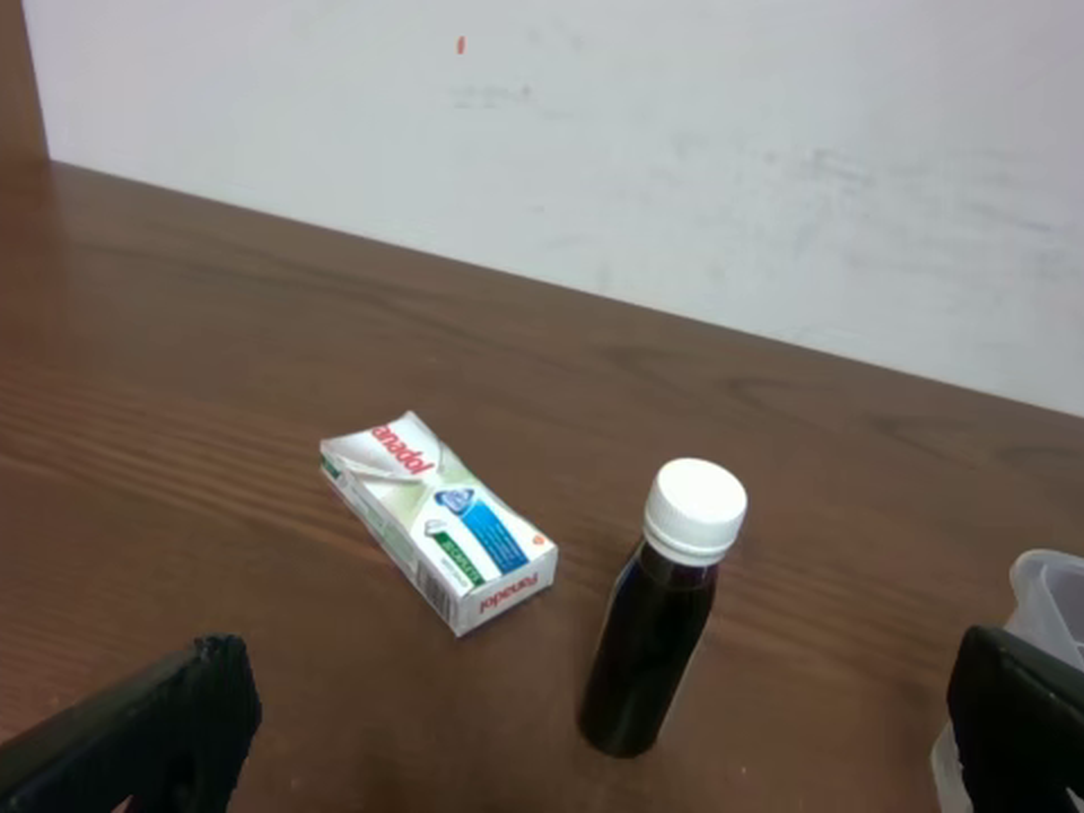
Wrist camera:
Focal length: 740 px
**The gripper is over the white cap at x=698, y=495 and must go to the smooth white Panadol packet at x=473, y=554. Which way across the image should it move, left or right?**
Left

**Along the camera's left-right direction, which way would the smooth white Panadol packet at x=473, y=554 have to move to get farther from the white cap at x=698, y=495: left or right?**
Left

